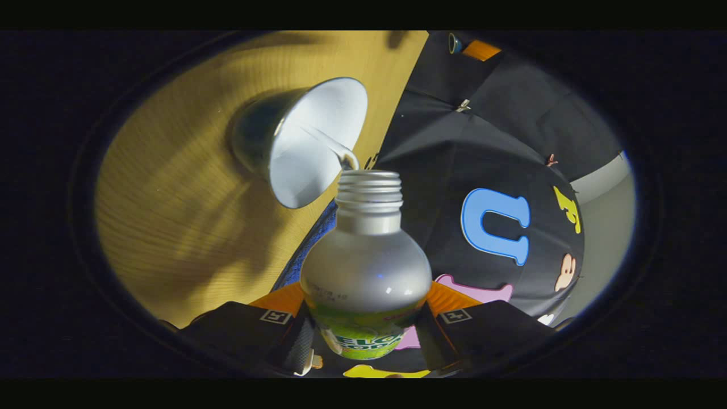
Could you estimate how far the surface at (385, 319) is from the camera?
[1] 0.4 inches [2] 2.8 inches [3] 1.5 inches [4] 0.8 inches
[2]
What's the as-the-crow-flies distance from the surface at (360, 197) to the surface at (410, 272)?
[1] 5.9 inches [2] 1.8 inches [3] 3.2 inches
[2]
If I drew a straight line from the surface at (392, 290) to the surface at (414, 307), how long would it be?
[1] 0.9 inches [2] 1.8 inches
[1]
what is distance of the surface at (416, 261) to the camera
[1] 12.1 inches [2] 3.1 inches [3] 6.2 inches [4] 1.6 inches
[2]
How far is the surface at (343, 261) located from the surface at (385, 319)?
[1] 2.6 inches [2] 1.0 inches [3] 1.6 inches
[3]
